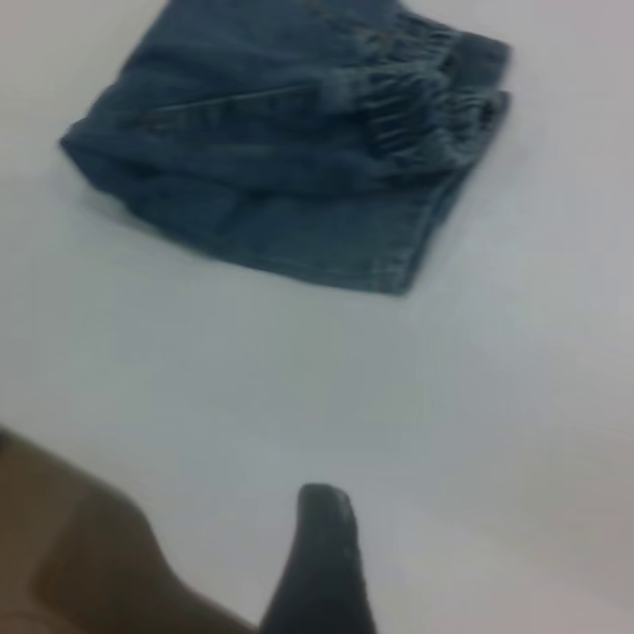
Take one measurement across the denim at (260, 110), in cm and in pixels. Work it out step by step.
True span ≈ 26.0 cm
Edge pixels: (129, 59), (458, 189)
Span in the image = √((458 - 129)² + (189 - 59)²) = 354 px
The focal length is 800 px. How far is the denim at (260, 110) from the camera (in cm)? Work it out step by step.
Distance = focal length × true span / span in the image = 800 × 26.0 / 354 = 58.8 cm
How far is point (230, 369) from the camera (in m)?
0.486
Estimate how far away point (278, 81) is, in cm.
56.1
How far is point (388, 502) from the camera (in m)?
0.430
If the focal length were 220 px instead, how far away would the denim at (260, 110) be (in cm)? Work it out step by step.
Distance = focal length × true span / span in the image = 220 × 26.0 / 354 = 16.2 cm
